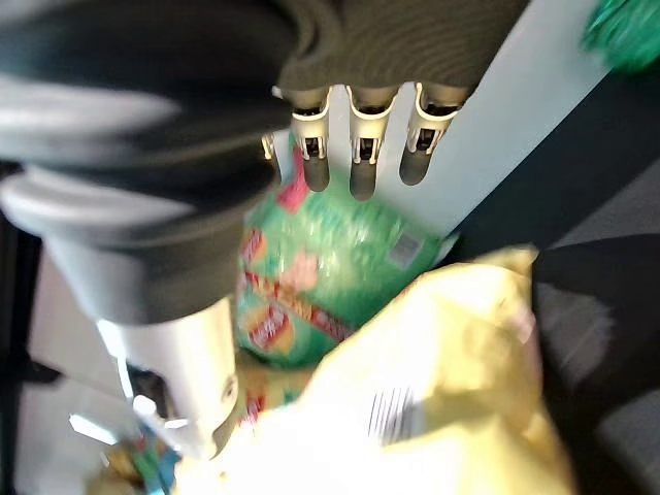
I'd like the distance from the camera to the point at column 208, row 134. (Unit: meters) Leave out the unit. 0.052
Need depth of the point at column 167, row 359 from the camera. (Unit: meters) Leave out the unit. 0.083
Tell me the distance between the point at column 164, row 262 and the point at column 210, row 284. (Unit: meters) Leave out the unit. 0.013
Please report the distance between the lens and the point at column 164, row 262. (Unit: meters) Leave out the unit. 0.065
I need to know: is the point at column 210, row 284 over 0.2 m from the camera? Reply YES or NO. NO
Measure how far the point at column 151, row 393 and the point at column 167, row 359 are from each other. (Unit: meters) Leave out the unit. 0.017
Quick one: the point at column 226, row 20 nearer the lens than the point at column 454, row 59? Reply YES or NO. YES
